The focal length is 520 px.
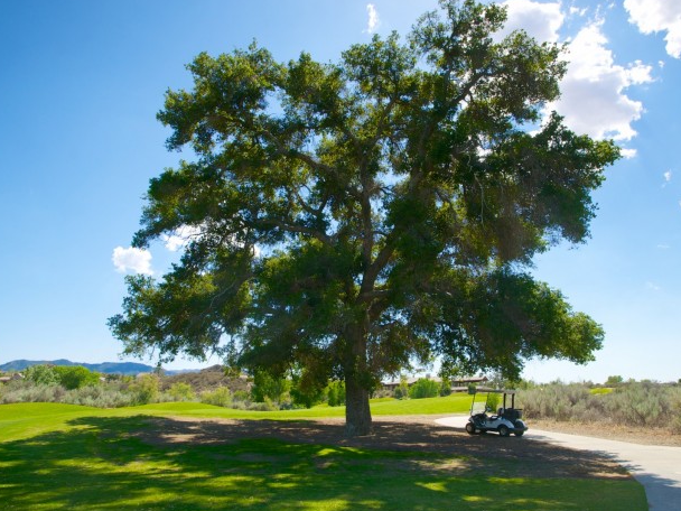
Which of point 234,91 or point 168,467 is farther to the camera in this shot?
point 234,91

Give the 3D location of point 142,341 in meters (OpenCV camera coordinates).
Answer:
(-8.25, 3.59, 21.87)

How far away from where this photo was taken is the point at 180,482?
436 inches

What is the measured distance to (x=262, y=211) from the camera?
2194cm

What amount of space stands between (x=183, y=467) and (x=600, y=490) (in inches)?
385

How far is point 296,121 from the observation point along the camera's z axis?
21618mm

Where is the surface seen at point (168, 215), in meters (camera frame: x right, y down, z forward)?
(-6.83, -1.57, 20.98)

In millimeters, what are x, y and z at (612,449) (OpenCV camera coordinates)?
(9743, 6964, 18128)

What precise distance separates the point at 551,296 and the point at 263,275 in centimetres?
1073

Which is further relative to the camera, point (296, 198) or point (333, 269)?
point (296, 198)

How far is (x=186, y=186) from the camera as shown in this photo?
69.2ft

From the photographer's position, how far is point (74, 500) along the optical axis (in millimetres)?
9163

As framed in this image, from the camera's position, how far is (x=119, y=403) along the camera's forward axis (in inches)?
1700

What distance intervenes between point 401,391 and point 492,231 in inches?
2168

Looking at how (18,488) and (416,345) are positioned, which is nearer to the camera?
(18,488)

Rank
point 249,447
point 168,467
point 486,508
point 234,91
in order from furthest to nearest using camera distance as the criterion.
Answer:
1. point 234,91
2. point 249,447
3. point 168,467
4. point 486,508

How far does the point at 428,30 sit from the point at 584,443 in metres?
17.6

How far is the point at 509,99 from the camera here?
20.4 m

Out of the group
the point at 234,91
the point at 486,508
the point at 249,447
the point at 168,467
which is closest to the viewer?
the point at 486,508

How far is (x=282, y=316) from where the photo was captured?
1864cm

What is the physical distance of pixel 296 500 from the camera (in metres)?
9.37

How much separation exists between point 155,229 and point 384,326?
397 inches

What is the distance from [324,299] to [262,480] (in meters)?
7.04
